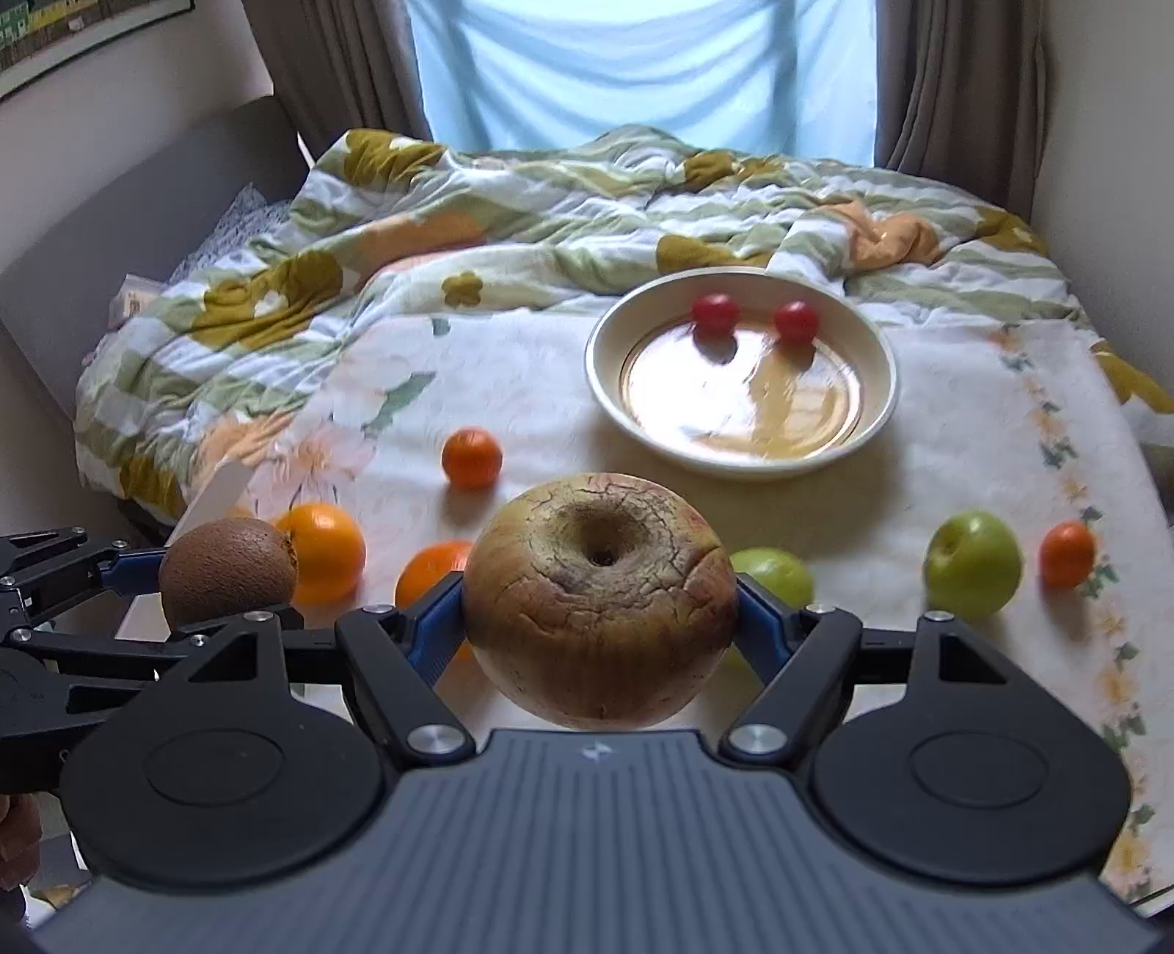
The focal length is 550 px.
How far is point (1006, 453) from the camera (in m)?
0.28
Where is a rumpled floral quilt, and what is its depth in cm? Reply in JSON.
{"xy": [442, 221], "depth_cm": 89.3}
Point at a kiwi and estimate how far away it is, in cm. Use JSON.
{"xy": [228, 567], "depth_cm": 15.2}
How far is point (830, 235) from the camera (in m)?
0.74
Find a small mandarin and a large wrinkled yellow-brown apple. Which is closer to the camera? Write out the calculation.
Small mandarin: pixel (473, 459), depth ≈ 30.8 cm
Large wrinkled yellow-brown apple: pixel (599, 595), depth ≈ 10.5 cm
Depths: 10.5 < 30.8
Answer: large wrinkled yellow-brown apple
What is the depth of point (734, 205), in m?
0.95
